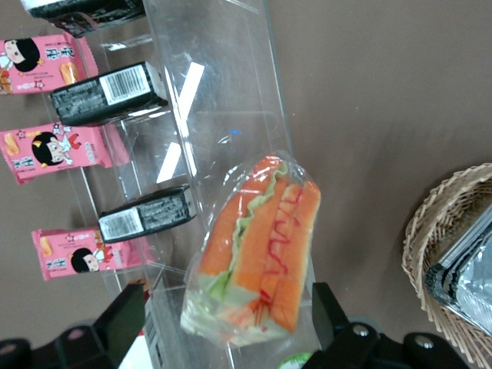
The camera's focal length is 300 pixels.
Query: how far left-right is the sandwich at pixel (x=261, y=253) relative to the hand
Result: right 0.6 in
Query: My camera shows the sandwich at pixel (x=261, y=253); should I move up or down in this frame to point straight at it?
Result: up
